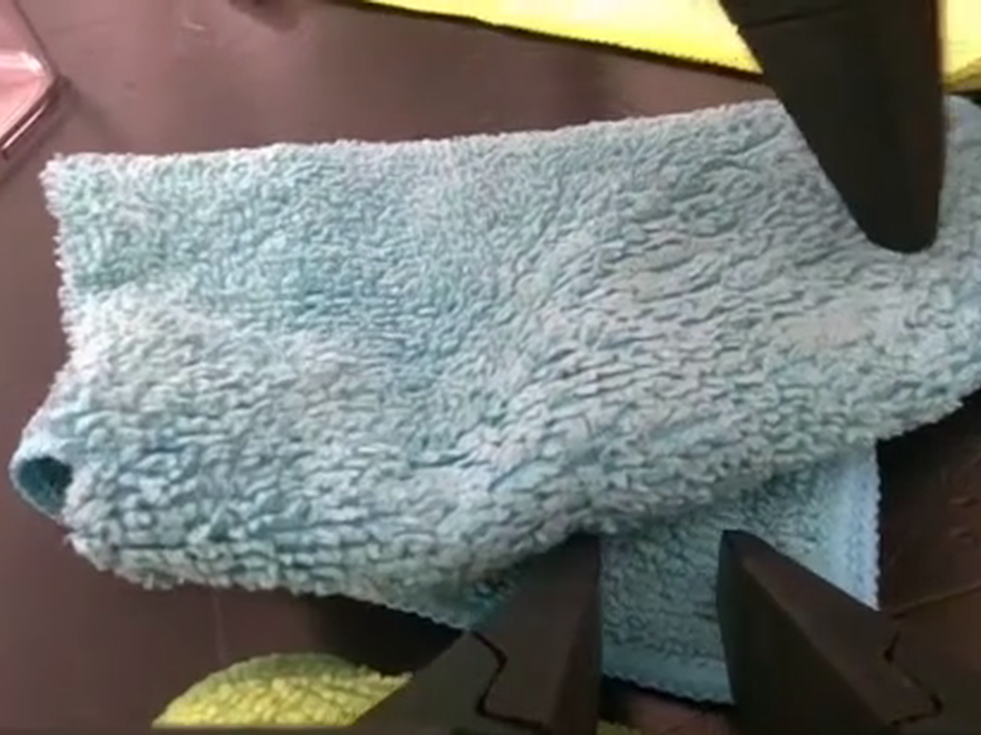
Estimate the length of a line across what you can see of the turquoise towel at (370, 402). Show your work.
Physical size ≈ 13.2 cm
Endpoints: (46, 402), (960, 402)
Size in the image = 960 - 46 = 914 px
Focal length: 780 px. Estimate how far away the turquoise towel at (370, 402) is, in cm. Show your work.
Depth = focal length * physical size / size in the image = 780 * 13.2 / 914 = 11.3 cm
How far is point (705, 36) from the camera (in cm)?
18.9
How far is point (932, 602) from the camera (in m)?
0.111
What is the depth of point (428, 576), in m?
0.103
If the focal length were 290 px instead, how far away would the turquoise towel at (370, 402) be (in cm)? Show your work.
Depth = focal length * physical size / size in the image = 290 * 13.2 / 914 = 4.2 cm
